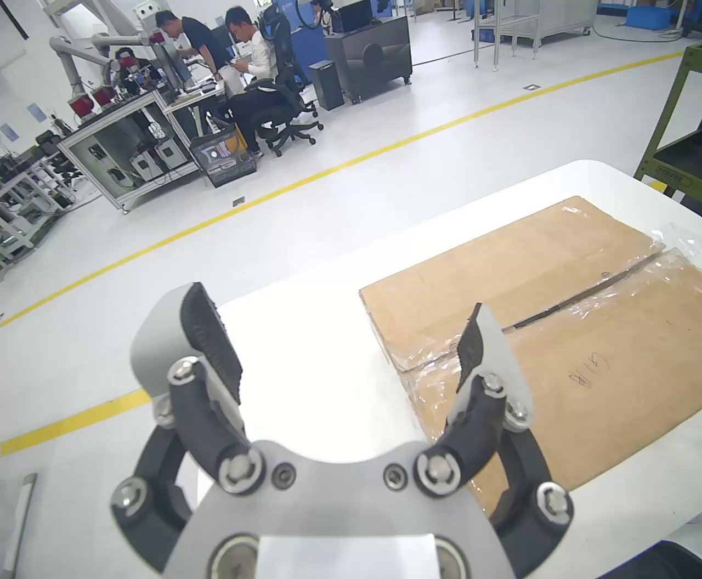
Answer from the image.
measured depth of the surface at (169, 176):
282.2 cm
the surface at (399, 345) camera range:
25.4 cm
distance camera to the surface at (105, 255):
238.2 cm
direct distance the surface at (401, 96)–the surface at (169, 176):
274.3 cm
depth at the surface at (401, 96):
285.2 cm
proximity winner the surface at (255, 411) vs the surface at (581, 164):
the surface at (255, 411)
